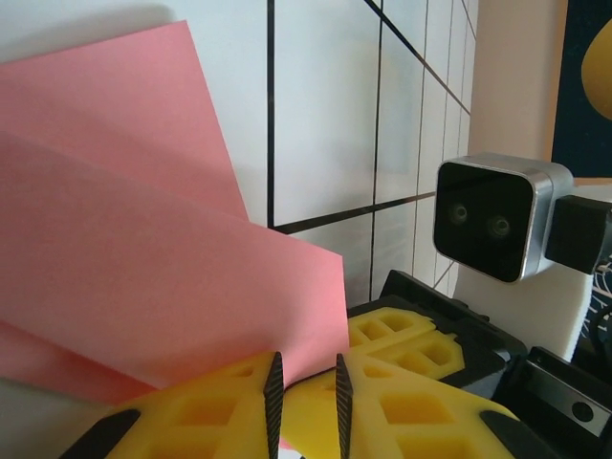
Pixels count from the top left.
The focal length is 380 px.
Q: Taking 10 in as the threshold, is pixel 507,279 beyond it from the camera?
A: no
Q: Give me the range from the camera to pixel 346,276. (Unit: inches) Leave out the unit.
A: 7
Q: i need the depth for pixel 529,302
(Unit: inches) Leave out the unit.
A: 6
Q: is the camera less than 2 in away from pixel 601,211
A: no
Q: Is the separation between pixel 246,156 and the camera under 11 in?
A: yes
